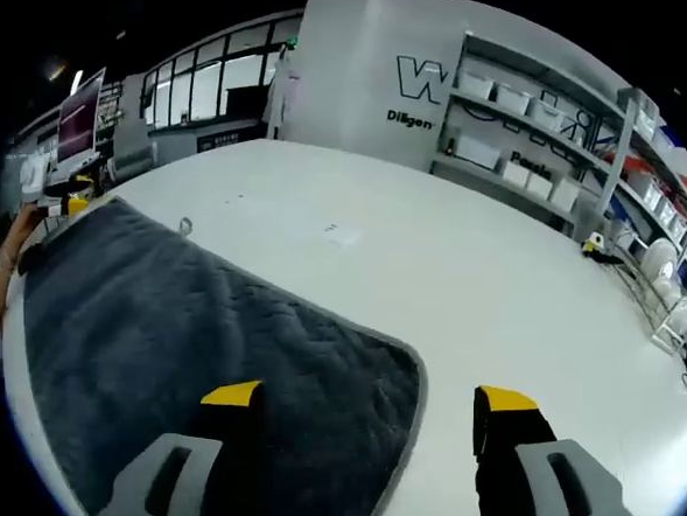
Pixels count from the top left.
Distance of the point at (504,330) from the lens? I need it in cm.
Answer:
The distance between the lens and the point at (504,330) is 23.3 centimeters.
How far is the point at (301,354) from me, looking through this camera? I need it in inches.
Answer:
In this image, the depth of the point at (301,354) is roughly 7.3 inches.
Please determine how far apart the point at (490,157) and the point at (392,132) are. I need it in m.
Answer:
The vector from the point at (490,157) to the point at (392,132) has a length of 1.007 meters.
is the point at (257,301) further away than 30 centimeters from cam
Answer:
No.
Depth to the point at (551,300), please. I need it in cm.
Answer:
The distance from the camera to the point at (551,300) is 29.5 centimeters.
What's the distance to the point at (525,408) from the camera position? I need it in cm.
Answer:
From the lens, the point at (525,408) is about 6.5 centimeters away.
